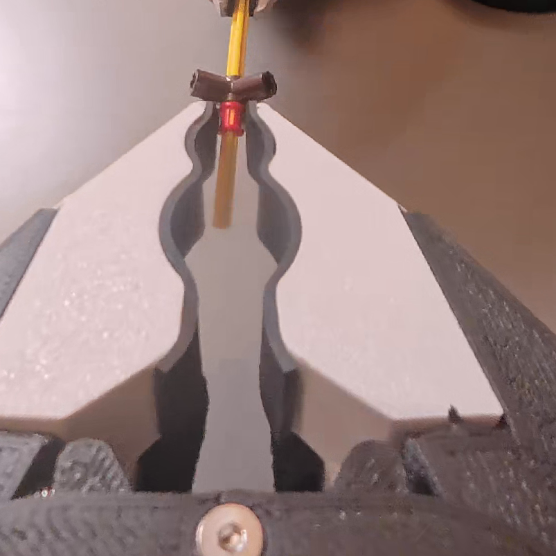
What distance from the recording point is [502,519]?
64 millimetres

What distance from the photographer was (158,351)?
7.4cm

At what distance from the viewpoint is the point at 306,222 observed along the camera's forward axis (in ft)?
0.309

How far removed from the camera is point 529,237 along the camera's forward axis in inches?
8.49

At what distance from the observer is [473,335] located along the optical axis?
8.0 centimetres

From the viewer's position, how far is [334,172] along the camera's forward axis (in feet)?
0.345

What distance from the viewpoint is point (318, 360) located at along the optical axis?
0.075 metres

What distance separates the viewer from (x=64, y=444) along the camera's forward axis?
0.067m

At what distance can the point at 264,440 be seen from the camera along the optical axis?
0.180m
